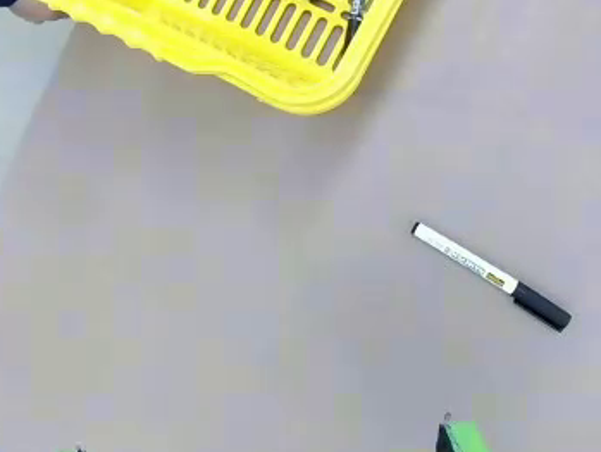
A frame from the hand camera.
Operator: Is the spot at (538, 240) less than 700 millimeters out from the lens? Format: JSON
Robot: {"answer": true}
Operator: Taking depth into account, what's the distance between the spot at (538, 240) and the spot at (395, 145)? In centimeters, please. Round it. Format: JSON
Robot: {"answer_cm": 13}
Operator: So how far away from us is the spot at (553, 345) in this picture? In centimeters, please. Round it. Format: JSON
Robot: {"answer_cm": 44}
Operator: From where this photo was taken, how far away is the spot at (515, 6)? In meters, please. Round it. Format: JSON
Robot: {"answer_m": 0.44}
